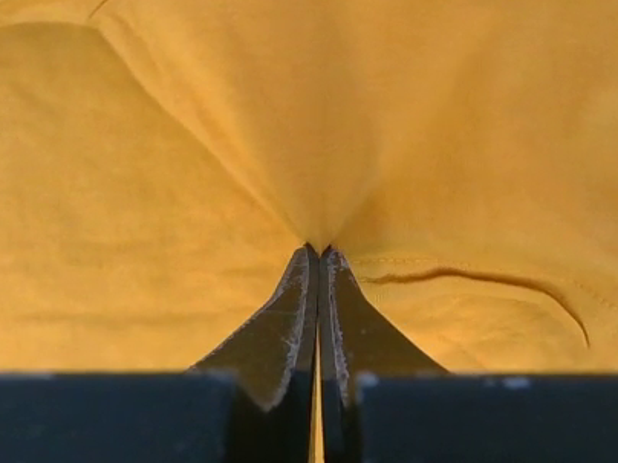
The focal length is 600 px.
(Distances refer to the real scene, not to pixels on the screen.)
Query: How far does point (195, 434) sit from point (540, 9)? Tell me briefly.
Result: ~17.0 cm
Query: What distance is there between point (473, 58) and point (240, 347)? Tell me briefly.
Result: They're about 12.0 cm apart.
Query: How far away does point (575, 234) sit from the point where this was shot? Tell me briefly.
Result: 18.1 cm from the camera.
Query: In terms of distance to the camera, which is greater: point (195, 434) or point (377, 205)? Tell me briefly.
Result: Point (377, 205) is more distant.
